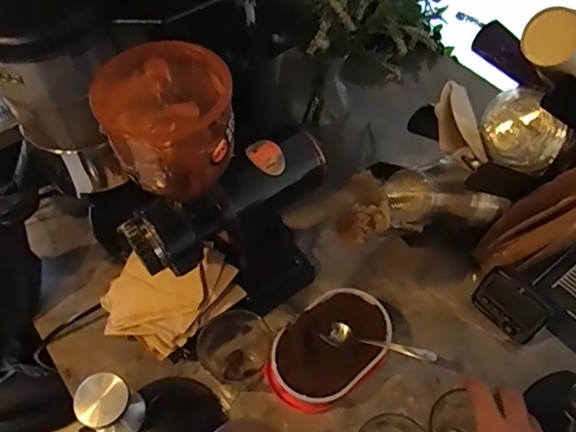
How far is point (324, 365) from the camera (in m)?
0.585
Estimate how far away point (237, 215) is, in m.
0.552
